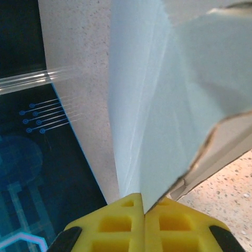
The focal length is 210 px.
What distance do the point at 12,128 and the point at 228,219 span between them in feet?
2.420

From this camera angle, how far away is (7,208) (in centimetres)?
63.2

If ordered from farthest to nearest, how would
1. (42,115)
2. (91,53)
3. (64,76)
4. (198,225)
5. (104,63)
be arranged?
(42,115) > (64,76) > (91,53) > (104,63) > (198,225)

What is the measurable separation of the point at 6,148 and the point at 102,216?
0.740 meters

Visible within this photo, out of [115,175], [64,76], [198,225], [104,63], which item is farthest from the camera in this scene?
[64,76]

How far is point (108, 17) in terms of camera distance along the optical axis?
0.252 metres

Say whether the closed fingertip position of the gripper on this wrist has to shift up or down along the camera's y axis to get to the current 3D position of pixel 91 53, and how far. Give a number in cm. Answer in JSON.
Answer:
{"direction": "up", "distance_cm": 15.4}

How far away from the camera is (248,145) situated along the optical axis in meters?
0.135

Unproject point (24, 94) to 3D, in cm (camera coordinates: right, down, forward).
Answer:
(-37.7, -11.7, 79.8)

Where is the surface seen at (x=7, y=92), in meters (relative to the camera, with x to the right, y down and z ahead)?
(-0.431, -0.121, 0.780)

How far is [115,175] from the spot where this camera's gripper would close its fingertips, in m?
0.374

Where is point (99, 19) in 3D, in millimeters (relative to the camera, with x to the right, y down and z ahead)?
(-35, -142, 277)

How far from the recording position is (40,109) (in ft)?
2.584

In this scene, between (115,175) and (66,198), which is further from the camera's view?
(66,198)

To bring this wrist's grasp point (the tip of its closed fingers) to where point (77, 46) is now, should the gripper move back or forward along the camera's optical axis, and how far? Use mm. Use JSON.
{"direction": "forward", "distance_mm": 299}

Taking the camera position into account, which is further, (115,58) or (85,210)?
(85,210)

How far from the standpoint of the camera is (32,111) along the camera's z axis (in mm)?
778

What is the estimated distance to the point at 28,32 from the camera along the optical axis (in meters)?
0.652

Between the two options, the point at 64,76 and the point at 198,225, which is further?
the point at 64,76

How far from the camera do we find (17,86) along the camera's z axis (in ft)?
2.584

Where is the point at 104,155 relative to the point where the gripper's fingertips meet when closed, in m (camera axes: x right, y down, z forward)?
(-0.058, 0.032, 0.388)

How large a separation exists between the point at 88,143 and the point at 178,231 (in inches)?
21.11

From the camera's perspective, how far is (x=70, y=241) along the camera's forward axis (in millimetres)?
57

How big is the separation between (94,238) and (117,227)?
16 mm

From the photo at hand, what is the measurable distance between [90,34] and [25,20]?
1.359 ft

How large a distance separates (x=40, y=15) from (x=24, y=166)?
46.1 centimetres

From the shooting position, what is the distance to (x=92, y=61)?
0.350 m
